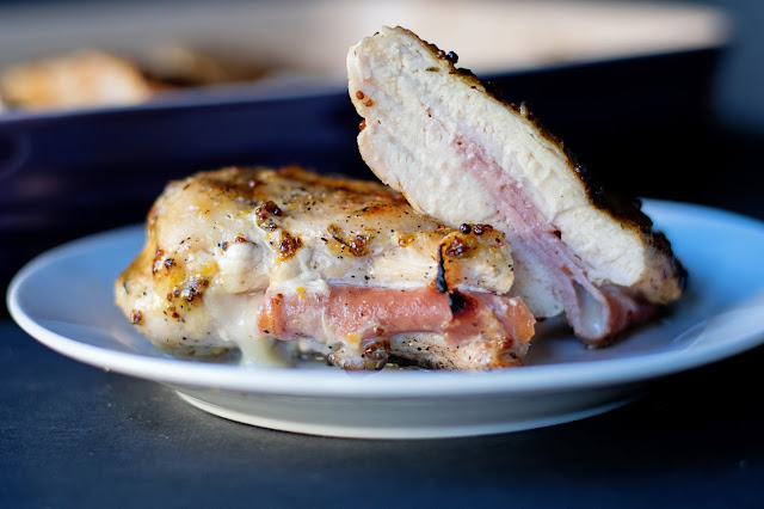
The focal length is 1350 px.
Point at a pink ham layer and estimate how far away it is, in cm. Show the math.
Position in the image: (392, 316)
Endpoints: (258, 313), (533, 316)
Size in the image = √((533 - 258)² + (316 - 313)²) = 275 px
Physical size ≈ 6.7 cm
Depth = focal length × physical size / size in the image = 1350 × 6.7 / 275 = 32.9 cm
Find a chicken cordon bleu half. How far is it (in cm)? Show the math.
Position in the image: (322, 275)
Endpoints: (140, 253), (523, 304)
Size in the image = √((523 - 140)² + (304 - 253)²) = 386 px
Physical size ≈ 9.5 cm
Depth = focal length × physical size / size in the image = 1350 × 9.5 / 386 = 33.2 cm
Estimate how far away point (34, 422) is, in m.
0.34
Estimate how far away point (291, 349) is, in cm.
34.0
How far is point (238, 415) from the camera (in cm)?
31.8
